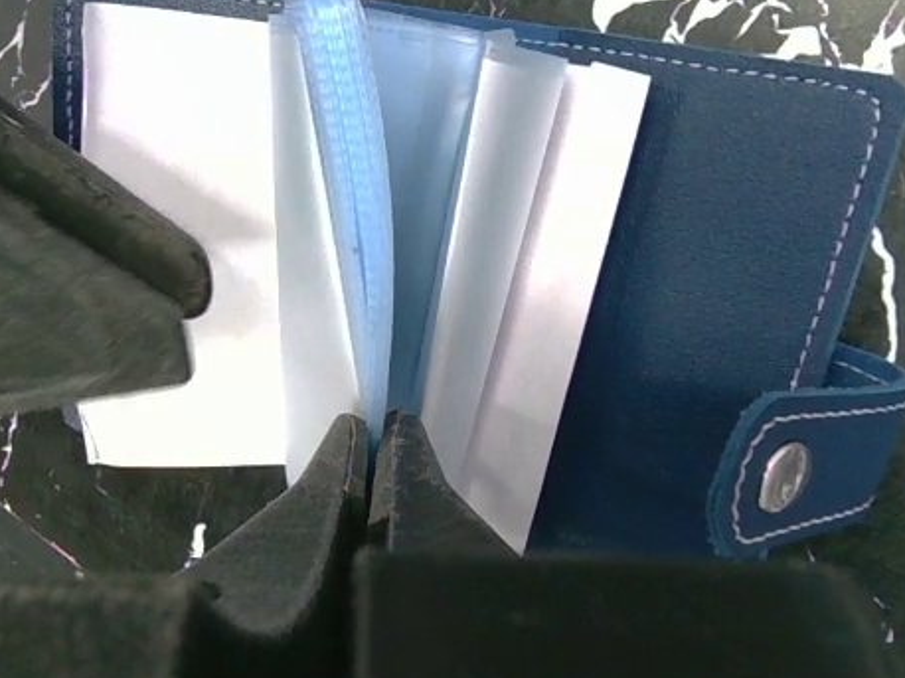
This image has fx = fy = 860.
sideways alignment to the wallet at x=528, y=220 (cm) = right: 2.5
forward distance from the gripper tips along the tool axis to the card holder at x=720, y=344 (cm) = 0.6
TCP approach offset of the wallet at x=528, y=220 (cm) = 2.0
